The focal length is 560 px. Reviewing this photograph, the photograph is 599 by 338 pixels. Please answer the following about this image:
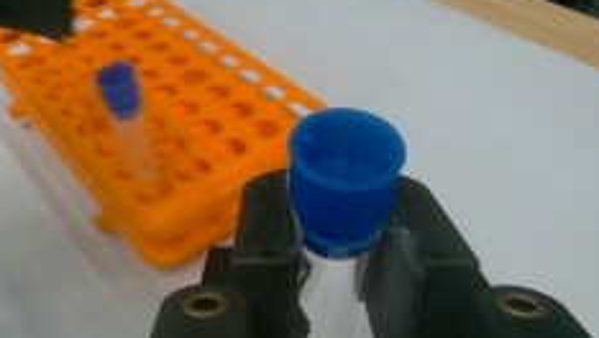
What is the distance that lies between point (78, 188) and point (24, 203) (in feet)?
0.107

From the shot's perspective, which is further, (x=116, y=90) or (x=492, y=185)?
(x=492, y=185)

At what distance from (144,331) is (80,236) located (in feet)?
0.256

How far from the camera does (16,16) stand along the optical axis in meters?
0.191

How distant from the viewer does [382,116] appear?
0.374m

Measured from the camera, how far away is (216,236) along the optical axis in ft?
0.939

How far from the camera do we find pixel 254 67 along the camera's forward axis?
33.4 cm

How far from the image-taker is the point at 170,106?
0.315 meters

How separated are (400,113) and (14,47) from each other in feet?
0.869

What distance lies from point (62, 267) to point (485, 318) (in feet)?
0.899

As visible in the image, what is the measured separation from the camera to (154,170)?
0.828 feet

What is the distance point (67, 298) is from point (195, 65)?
155 mm

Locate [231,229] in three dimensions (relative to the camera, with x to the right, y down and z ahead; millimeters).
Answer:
(-36, 32, 292)

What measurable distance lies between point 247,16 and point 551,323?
444mm

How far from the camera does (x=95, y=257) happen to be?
298 millimetres

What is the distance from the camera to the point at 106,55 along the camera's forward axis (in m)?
0.359

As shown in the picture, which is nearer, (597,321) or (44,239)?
(597,321)

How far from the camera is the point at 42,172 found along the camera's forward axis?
34.9 centimetres

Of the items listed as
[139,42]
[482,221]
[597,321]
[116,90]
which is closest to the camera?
[116,90]

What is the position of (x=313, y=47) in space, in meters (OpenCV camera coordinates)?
(0.010, -0.094, 0.438)

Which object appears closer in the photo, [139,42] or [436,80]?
[139,42]

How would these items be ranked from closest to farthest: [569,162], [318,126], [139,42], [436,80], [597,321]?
1. [318,126]
2. [597,321]
3. [569,162]
4. [139,42]
5. [436,80]

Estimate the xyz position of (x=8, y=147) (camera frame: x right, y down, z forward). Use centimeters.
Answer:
(-19.7, -1.5, 36.9)
